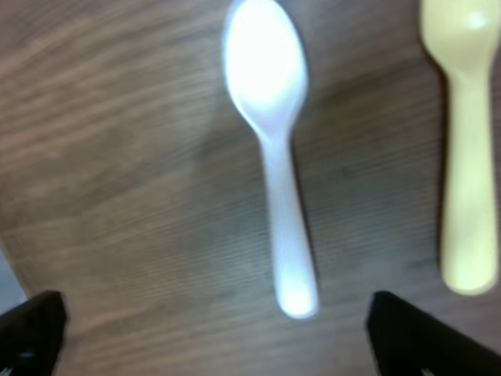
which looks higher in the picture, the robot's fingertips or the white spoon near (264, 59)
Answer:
The white spoon near (264, 59)
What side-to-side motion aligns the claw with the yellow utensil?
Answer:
Right: 90 millimetres
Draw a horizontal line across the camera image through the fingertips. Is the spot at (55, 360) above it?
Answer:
No
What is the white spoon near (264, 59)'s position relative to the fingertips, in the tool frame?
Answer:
Right: 21 millimetres, then up: 61 millimetres, then forward: 78 millimetres
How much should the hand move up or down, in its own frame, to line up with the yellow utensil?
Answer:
Up: 75 millimetres
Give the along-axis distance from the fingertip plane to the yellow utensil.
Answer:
Roughly 63 millimetres
